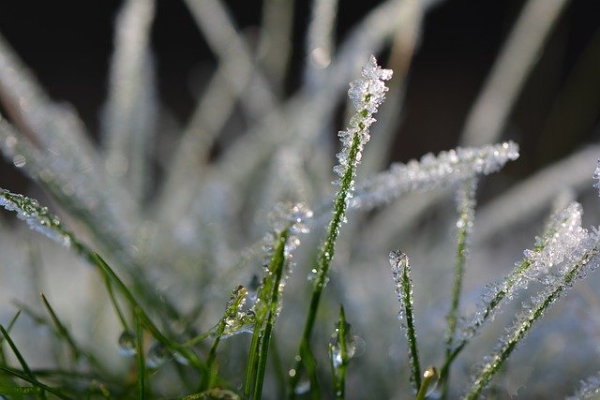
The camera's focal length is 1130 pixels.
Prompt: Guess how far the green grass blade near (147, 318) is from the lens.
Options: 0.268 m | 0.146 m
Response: 0.146 m

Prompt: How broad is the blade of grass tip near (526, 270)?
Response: 0.003 m

